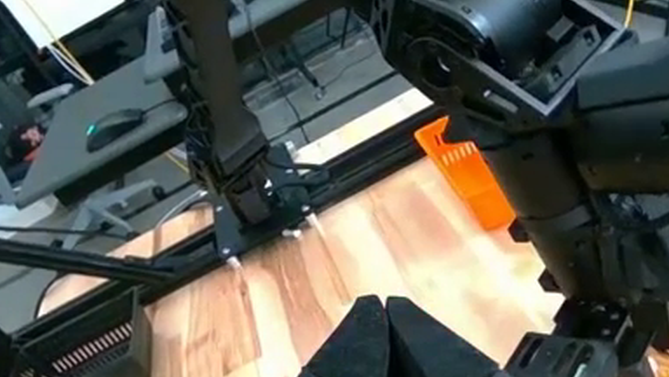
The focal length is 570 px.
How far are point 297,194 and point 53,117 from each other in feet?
3.21

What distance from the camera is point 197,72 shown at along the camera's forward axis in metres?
0.51

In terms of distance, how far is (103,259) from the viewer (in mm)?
665

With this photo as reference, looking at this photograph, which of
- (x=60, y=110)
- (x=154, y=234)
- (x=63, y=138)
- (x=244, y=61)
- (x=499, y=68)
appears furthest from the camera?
(x=60, y=110)

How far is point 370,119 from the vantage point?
823mm

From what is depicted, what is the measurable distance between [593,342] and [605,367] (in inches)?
0.60

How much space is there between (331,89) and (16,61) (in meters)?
1.76

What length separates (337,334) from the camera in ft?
0.28

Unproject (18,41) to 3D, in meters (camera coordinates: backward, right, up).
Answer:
(-3.112, -1.723, 0.799)

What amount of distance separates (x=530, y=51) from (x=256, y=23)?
790 millimetres

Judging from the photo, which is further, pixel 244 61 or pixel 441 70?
pixel 244 61

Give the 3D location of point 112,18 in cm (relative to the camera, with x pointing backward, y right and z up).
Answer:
(-302.4, -117.0, 89.2)

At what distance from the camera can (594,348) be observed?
296 millimetres

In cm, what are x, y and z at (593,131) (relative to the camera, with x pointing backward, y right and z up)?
(-25.3, 11.6, 2.5)

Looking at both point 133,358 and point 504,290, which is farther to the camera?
point 133,358

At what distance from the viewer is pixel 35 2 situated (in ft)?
9.20

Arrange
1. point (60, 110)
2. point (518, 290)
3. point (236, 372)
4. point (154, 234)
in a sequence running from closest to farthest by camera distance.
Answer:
point (518, 290) → point (236, 372) → point (154, 234) → point (60, 110)

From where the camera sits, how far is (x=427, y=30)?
0.896ft

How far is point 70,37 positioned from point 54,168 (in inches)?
87.12

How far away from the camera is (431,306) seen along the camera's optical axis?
1.610 feet

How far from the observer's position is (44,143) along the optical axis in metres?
1.24

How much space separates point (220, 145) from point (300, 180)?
5.55 inches

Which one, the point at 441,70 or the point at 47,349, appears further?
the point at 47,349
